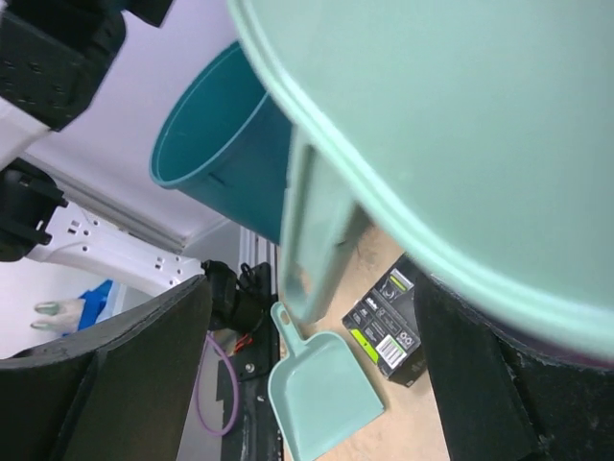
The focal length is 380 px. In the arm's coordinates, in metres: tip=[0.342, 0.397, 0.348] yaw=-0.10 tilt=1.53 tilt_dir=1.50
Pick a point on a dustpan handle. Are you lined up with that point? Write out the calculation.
Dustpan handle: pixel (286, 328)
Going straight down, the gripper lands at: (510, 420)
Error right in the picture ≈ -0.267 m
Error up in the picture ≈ 0.152 m
Picture right, in the arm's axes = (cos(yaw), sin(yaw)) = (cos(-0.10), sin(-0.10)) = (0.995, -0.100)
Picture up, in the arm's axes = (-sin(yaw), cos(yaw)) = (0.100, 0.995)
Move = error right · picture right + error up · picture up = -0.267 · (0.995, -0.100) + 0.152 · (0.100, 0.995) = (-0.250, 0.178) m
Target = tip + move = (0.342, 0.397) + (-0.250, 0.178) = (0.092, 0.575) m
Distance to move = √((-0.250)² + 0.178²) = 0.307 m
Lined up (within 0.02 m)? 0.307 ≥ 0.02, so no
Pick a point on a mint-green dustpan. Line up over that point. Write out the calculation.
Mint-green dustpan: pixel (322, 396)
Going straight down, the gripper lands at: (510, 420)
Error right in the picture ≈ -0.222 m
Error up in the picture ≈ 0.055 m
Picture right, in the arm's axes = (cos(yaw), sin(yaw)) = (cos(-0.10), sin(-0.10)) = (0.995, -0.100)
Picture up, in the arm's axes = (-sin(yaw), cos(yaw)) = (0.100, 0.995)
Move = error right · picture right + error up · picture up = -0.222 · (0.995, -0.100) + 0.055 · (0.100, 0.995) = (-0.215, 0.077) m
Target = tip + move = (0.342, 0.397) + (-0.215, 0.077) = (0.127, 0.474) m
Distance to move = √((-0.215)² + 0.077²) = 0.228 m
Lined up already (within 0.02 m)? 0.228 ≥ 0.02, so no
